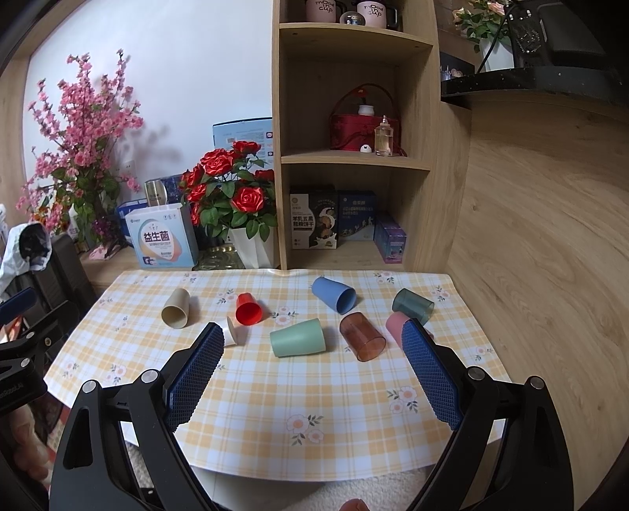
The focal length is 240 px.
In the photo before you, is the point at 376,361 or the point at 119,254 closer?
the point at 376,361

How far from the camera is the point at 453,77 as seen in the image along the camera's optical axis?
0.396 m

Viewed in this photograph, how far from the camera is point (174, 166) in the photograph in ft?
3.023

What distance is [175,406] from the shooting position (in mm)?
64

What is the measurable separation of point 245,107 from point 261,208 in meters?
0.511

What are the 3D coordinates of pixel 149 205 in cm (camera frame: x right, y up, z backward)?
(-66.6, 23.0, -82.7)

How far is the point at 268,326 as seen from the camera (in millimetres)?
562

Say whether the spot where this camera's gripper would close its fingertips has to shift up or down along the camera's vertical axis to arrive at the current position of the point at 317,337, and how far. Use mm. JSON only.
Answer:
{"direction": "down", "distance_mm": 113}

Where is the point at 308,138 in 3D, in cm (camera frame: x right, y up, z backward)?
(-0.8, 47.2, -84.7)

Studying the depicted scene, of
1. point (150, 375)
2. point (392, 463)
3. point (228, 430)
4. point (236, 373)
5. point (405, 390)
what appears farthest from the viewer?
point (236, 373)

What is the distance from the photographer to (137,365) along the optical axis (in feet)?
1.381

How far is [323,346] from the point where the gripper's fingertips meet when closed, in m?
0.359

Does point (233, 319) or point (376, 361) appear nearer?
point (376, 361)

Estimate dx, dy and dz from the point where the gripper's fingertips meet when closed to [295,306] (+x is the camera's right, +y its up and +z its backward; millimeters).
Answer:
(-40, -81, -500)

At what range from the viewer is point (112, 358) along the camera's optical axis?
421 millimetres

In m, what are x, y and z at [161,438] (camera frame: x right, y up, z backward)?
(-0.041, -0.049, -0.044)

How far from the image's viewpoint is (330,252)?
3.035ft

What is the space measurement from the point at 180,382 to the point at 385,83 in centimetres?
103.3

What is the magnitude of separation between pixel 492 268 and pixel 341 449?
53.5 cm

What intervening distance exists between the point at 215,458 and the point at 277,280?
0.518 metres

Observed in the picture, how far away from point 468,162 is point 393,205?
0.380 meters

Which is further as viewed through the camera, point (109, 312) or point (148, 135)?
point (148, 135)

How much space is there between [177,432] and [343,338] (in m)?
0.407

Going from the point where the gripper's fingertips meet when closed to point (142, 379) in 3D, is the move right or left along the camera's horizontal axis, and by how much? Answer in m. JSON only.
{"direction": "left", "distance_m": 0.062}

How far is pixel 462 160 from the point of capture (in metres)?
0.554

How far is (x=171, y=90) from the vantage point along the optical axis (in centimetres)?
73.2

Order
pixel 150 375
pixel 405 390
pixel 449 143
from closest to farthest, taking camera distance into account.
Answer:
pixel 150 375 < pixel 405 390 < pixel 449 143
